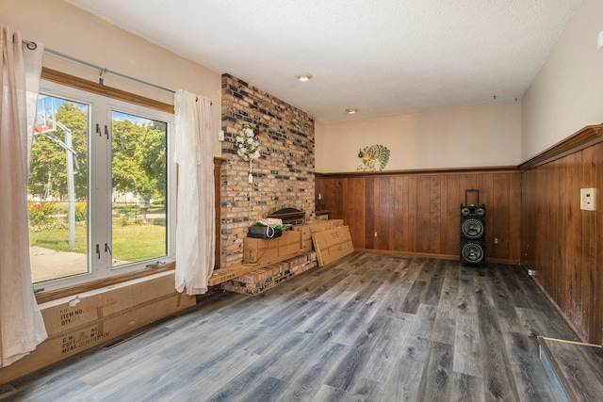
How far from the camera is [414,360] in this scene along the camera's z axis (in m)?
2.33

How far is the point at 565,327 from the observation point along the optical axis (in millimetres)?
2852

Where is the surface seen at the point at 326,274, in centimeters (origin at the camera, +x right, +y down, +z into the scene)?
(40, 117, 485)

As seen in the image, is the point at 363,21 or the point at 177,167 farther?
the point at 177,167

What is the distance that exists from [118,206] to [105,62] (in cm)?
133

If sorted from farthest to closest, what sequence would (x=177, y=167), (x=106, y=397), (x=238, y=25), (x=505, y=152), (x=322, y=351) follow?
(x=505, y=152), (x=177, y=167), (x=238, y=25), (x=322, y=351), (x=106, y=397)

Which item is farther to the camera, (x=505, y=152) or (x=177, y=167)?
(x=505, y=152)

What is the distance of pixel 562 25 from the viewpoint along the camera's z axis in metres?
2.91

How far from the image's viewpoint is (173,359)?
2.37 meters

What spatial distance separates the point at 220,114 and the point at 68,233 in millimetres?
2223

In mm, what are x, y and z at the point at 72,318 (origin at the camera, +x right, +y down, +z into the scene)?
(-1838, 944, 2436)

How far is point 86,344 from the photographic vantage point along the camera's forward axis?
99.4 inches

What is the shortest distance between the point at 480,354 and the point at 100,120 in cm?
380

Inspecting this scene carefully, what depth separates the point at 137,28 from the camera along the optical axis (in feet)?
9.61

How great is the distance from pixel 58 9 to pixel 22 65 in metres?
0.71

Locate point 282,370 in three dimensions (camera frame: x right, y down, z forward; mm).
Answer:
(-140, 1231, 2207)

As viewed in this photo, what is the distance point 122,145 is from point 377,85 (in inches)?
137

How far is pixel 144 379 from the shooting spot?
2104 mm

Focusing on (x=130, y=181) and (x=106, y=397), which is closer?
(x=106, y=397)

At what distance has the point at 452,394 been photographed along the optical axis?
1916mm

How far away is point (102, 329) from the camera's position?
104 inches

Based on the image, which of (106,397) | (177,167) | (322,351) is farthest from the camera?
(177,167)

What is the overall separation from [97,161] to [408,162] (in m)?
5.35
